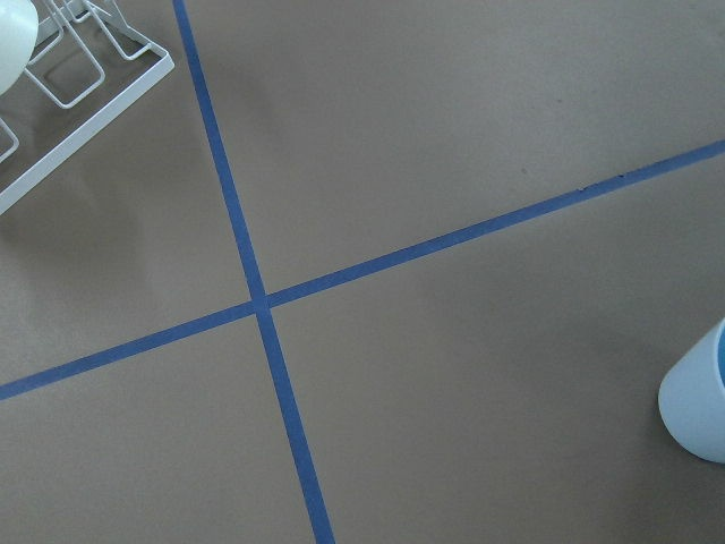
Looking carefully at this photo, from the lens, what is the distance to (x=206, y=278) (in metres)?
0.362

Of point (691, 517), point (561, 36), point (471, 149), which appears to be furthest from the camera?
point (561, 36)

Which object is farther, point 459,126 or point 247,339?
point 459,126

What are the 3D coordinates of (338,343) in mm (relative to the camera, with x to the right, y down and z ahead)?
(-16, 44, 336)

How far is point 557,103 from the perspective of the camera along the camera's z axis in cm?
40.1

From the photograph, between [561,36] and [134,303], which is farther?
[561,36]

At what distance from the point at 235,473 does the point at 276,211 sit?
0.178 metres

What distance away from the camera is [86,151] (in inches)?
16.40

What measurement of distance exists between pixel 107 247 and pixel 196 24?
22.5 cm

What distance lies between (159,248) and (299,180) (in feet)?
0.366

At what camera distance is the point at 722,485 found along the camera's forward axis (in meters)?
0.286

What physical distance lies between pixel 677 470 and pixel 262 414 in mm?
239

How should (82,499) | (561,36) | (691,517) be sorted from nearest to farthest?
(691,517) < (82,499) < (561,36)

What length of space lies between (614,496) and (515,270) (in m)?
0.143

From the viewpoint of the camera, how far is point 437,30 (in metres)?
0.443

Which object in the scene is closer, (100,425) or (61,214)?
(100,425)

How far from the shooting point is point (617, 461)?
29.5 cm

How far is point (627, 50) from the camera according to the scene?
41.9 centimetres

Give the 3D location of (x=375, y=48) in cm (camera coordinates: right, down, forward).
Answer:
(1.0, -18.9, 44.0)

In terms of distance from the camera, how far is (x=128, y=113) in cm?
43.0

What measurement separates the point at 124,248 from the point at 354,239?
16.5cm

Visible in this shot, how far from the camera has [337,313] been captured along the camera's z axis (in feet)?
1.131

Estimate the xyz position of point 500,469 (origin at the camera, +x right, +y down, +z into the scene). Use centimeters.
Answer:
(7.8, 11.0, 29.8)
